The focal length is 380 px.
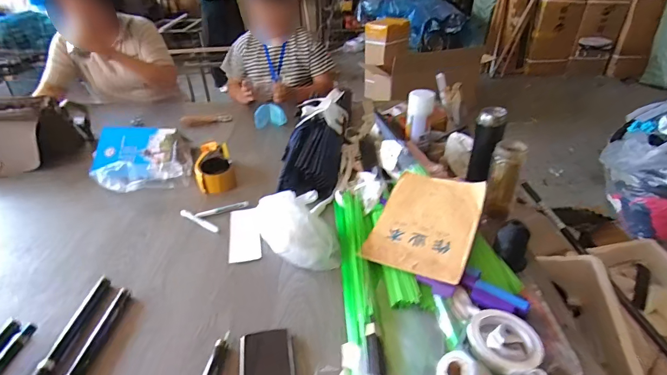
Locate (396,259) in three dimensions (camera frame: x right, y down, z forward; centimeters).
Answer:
(11.6, 13.2, 69.9)

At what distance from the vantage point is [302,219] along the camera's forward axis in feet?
2.30

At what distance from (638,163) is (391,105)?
4.981ft

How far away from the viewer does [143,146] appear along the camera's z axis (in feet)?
3.42

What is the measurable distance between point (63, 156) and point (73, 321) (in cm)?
70.2

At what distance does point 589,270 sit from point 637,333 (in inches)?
7.58

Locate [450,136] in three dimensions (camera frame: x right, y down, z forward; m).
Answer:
(0.329, -0.143, 1.072)

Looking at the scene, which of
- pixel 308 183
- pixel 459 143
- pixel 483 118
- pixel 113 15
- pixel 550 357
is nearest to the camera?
pixel 550 357

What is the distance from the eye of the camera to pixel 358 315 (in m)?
0.60

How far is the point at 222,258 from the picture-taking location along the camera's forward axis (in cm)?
77.1

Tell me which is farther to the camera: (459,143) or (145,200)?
(459,143)

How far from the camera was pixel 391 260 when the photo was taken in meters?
0.70

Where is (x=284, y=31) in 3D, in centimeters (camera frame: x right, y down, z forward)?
(-20.4, -64.7, 158.1)

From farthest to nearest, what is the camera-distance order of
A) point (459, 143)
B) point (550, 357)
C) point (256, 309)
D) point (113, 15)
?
point (113, 15), point (459, 143), point (256, 309), point (550, 357)

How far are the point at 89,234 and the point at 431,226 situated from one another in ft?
2.44

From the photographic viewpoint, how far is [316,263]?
0.71 metres

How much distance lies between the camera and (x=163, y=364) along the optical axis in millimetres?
583

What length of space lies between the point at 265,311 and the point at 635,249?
109.9 centimetres

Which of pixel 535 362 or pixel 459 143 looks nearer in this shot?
pixel 535 362

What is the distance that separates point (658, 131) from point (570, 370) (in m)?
2.10

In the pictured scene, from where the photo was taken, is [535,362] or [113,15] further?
[113,15]

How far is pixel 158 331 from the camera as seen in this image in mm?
630

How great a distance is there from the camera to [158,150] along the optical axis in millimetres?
1043
